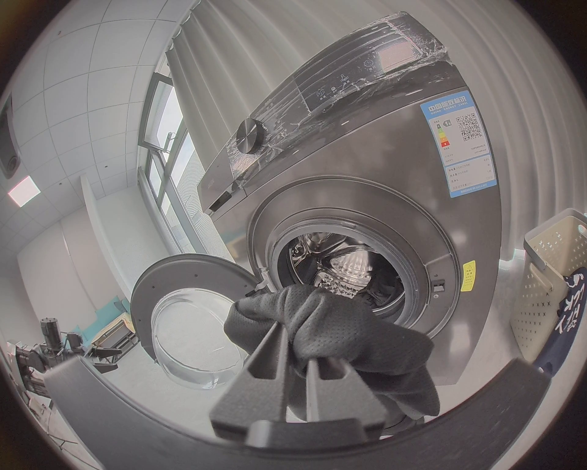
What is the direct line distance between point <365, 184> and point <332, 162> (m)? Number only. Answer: 0.052
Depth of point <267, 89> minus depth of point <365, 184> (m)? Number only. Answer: 0.441
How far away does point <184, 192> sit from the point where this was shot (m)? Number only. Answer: 2.161
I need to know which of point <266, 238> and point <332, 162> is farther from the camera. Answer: point <266, 238>
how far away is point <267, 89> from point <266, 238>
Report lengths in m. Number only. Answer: 0.808
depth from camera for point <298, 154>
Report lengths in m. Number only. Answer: 0.215
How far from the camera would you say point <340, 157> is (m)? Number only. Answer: 0.188
